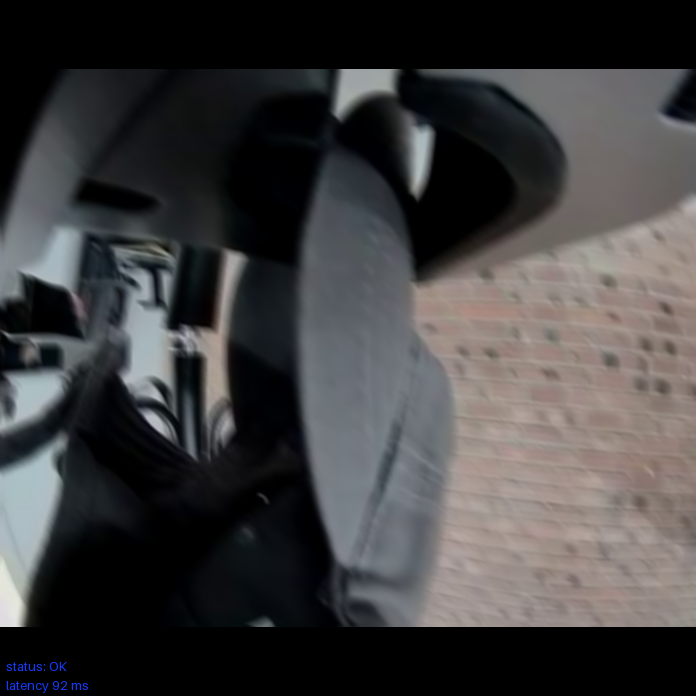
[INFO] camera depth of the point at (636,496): 15.7 inches
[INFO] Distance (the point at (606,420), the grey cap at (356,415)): 32.4 inches
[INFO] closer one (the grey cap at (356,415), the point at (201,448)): The grey cap at (356,415)
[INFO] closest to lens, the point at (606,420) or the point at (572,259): The point at (606,420)
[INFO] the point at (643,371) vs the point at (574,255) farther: The point at (574,255)
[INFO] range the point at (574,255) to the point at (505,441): 23.2 inches
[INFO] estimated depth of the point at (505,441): 25.0 inches
